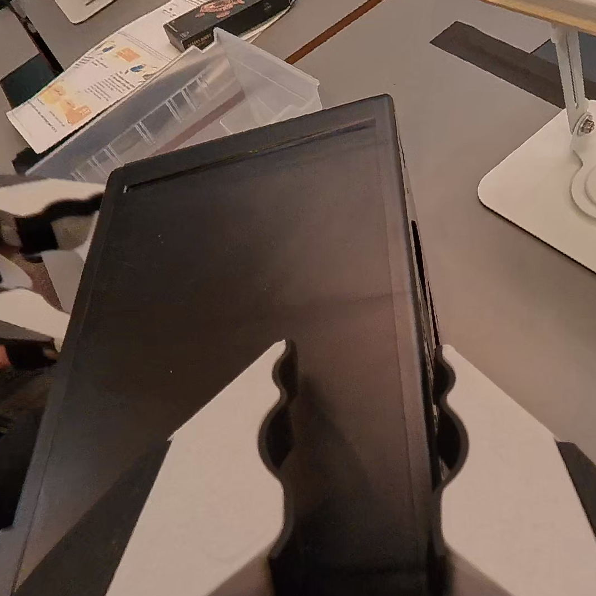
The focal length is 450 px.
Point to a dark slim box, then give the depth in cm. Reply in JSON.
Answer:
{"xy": [230, 9], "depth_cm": 79.7}

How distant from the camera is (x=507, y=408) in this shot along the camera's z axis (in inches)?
3.64

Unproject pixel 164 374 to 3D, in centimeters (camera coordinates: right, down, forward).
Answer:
(-5.1, 3.2, 18.4)

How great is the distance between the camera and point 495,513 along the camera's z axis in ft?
0.218

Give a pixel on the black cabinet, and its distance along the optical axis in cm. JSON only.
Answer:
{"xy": [236, 295], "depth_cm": 19.5}

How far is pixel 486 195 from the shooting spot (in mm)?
453

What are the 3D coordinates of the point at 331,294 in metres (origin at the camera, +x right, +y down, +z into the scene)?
(0.014, 0.001, 0.176)

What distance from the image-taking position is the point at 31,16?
1204 mm

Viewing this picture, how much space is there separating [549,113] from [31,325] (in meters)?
0.513

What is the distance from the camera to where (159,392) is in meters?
0.179

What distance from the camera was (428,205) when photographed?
47.9 centimetres

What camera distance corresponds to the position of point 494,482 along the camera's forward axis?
7.3 cm

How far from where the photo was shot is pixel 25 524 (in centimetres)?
16.4
